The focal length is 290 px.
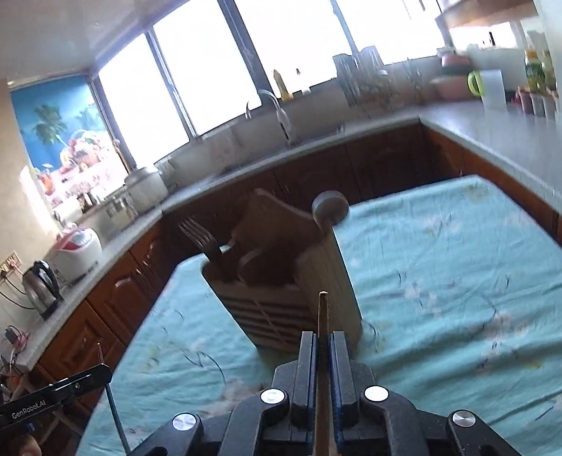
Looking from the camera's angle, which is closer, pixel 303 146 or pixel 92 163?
pixel 303 146

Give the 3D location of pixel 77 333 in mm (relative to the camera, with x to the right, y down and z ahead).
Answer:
(-826, 373, 872)

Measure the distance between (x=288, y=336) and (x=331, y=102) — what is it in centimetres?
159.0

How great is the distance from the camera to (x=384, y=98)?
1.401 m

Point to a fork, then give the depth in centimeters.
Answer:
[202,235], 33.5 centimeters

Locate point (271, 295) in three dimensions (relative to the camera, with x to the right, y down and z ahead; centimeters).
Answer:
(-0.9, 6.4, 26.9)

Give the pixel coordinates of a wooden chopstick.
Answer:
(323, 314)

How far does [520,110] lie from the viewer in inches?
28.16

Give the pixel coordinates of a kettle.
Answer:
[41,288]

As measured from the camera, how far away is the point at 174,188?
2.060 metres

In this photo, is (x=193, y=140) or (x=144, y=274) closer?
(x=144, y=274)

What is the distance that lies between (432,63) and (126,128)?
2.335 meters

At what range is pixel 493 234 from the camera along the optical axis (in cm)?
34.3

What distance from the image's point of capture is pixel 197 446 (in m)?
0.054

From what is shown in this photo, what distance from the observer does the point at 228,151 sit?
1.896 meters

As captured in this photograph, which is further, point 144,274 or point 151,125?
point 151,125

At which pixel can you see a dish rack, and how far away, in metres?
(360, 77), 1.361 metres

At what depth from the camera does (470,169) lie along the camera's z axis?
664mm

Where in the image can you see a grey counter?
(523, 142)

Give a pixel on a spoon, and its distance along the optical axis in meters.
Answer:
(331, 209), 0.270 meters

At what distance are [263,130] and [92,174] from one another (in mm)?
1362

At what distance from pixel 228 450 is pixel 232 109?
2162mm

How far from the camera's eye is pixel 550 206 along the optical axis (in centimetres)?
30.5
